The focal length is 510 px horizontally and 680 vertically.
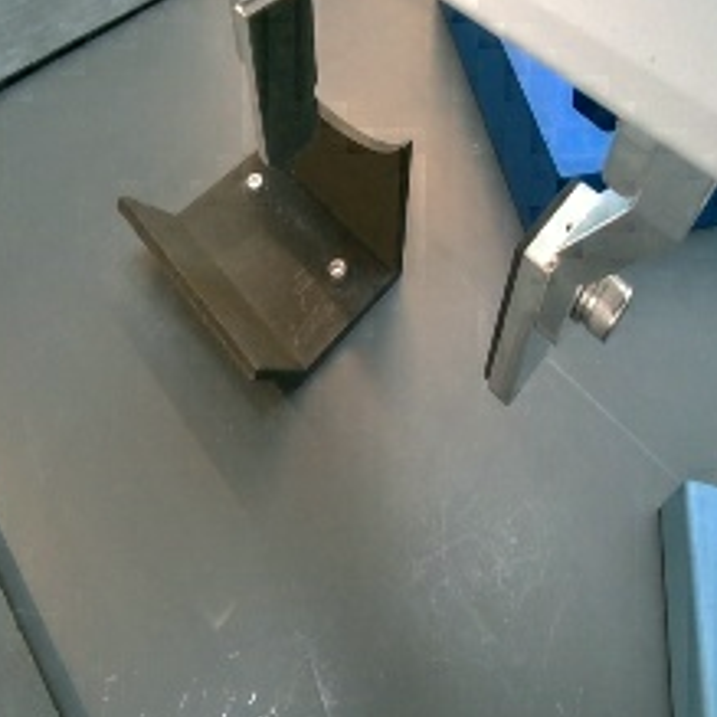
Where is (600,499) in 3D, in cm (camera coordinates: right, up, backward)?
(11.7, -5.1, -24.6)

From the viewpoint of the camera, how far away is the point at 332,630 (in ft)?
0.732

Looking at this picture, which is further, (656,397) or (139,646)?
(656,397)

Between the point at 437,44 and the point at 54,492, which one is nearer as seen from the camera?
the point at 54,492

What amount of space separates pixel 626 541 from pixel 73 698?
247mm

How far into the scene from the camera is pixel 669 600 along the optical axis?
22.3 cm

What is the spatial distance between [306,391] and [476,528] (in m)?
0.100

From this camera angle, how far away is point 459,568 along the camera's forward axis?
0.233 m

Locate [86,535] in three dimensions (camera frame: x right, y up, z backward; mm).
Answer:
(-127, -62, -240)

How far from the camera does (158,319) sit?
290 mm

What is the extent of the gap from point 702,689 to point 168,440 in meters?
0.243

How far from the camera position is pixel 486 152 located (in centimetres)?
34.8

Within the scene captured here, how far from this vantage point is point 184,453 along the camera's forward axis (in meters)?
0.257

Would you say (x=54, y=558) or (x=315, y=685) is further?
(x=54, y=558)

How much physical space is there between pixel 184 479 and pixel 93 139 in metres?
0.214

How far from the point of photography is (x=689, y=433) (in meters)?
0.260

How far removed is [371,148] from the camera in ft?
0.839

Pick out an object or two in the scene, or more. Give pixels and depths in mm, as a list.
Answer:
- dark fixture (283, 247): 302 mm
- board (561, 116): 286 mm
